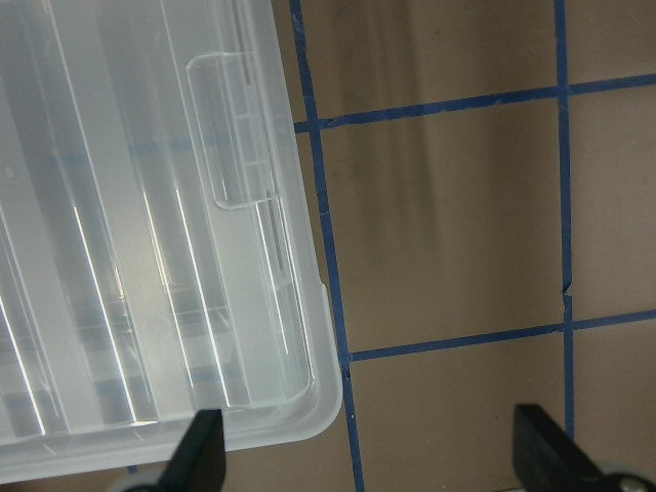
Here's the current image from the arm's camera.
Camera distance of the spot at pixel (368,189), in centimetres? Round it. Approximately 46 centimetres.
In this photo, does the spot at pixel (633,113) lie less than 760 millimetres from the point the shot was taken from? Yes
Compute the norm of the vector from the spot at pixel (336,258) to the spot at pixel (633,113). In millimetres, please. Roughly 319 millimetres in a straight line.
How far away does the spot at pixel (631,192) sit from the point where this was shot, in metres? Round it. Roughly 0.47 metres from the viewpoint.
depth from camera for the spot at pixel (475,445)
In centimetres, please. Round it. Depth: 53 centimetres.
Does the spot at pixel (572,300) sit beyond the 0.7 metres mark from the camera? No
